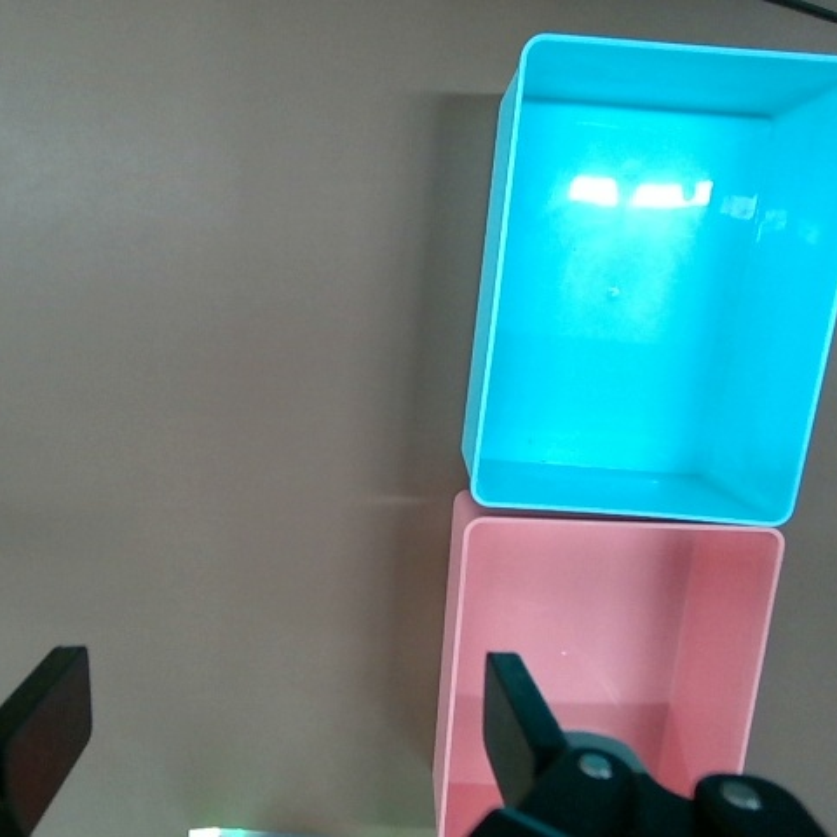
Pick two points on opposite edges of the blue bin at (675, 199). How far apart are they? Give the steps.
Actual size ≈ 32.5 cm
Opposite edges: (646, 514), (699, 48)
Size in pixels = sqrt((699 - 646)^2 + (514 - 48)^2) = 469 px
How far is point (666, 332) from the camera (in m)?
0.571
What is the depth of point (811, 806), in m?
0.657
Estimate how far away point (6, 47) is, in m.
0.529
